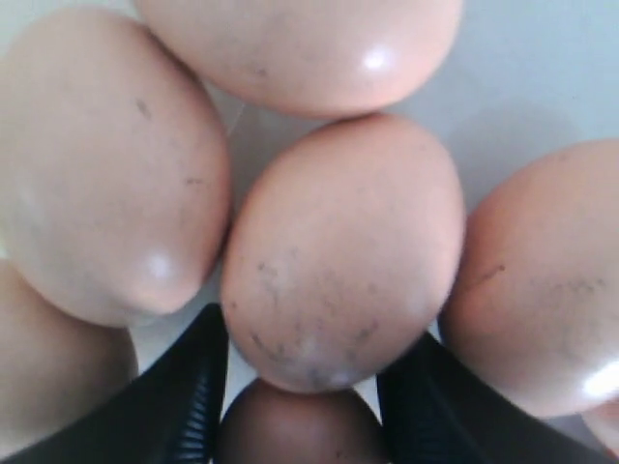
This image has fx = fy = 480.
finger-to-shadowed brown egg gap - 34 mm.
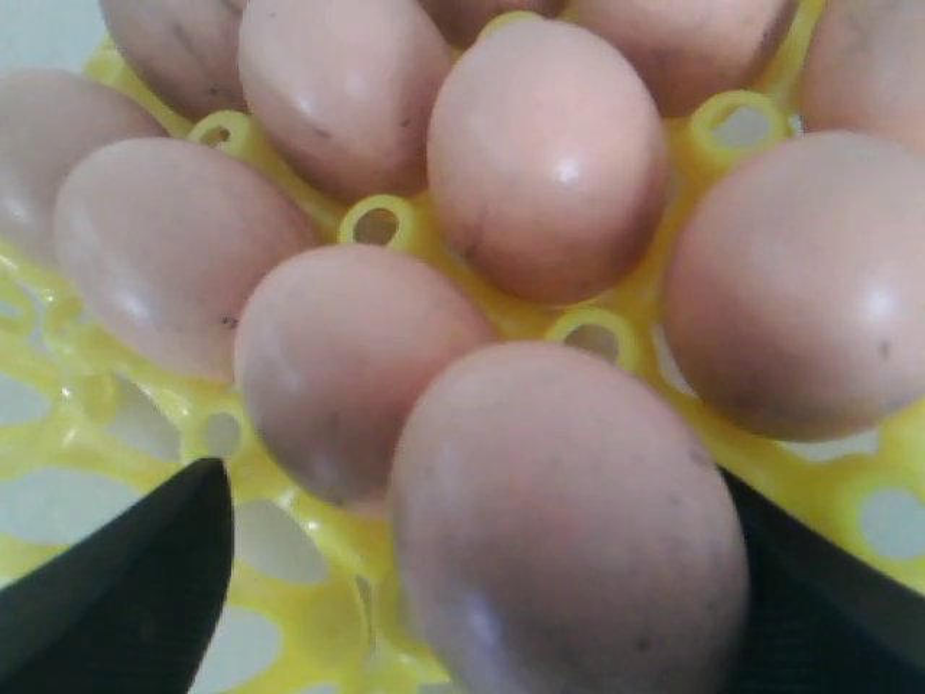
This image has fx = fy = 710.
finger-to-tray at [291, 537] gap - 37 mm.
